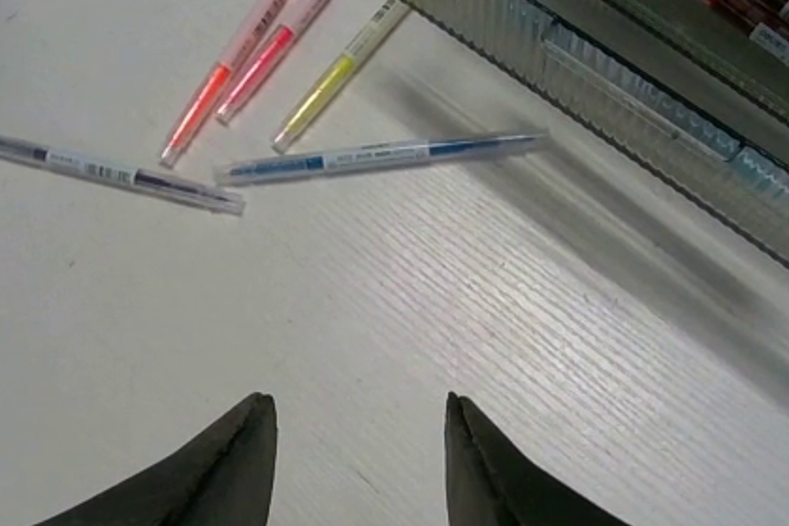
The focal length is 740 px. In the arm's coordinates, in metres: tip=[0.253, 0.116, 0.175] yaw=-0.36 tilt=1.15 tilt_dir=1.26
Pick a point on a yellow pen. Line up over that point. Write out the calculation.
Yellow pen: pixel (317, 98)
Where the gripper would land: (421, 471)
Error right in the image: about -0.047 m
Error up in the image: about 0.169 m
Image right, in the arm's axes = (cos(yaw), sin(yaw)) = (cos(-0.36), sin(-0.36)) = (0.936, -0.352)
Image up, in the arm's axes = (-sin(yaw), cos(yaw)) = (0.352, 0.936)
Move = error right * image right + error up * image up = -0.047 * (0.936, -0.352) + 0.169 * (0.352, 0.936) = (0.015, 0.175) m
Goal = tip + move = (0.253, 0.116) + (0.015, 0.175) = (0.268, 0.291) m
Distance to move = sqrt(0.015^2 + 0.175^2) = 0.176 m
Already lined up (within 0.02 m)? 0.176 >= 0.02, so no
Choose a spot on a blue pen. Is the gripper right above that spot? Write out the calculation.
Blue pen: pixel (396, 155)
Where the gripper would land: (421, 471)
Error right in the image: about -0.009 m
Error up in the image: about 0.138 m
Image right, in the arm's axes = (cos(yaw), sin(yaw)) = (cos(-0.36), sin(-0.36)) = (0.936, -0.352)
Image up, in the arm's axes = (-sin(yaw), cos(yaw)) = (0.352, 0.936)
Move = error right * image right + error up * image up = -0.009 * (0.936, -0.352) + 0.138 * (0.352, 0.936) = (0.040, 0.132) m
Goal = tip + move = (0.253, 0.116) + (0.040, 0.132) = (0.293, 0.248) m
Distance to move = sqrt(0.040^2 + 0.132^2) = 0.138 m
Lined up (within 0.02 m)? 0.138 >= 0.02, so no
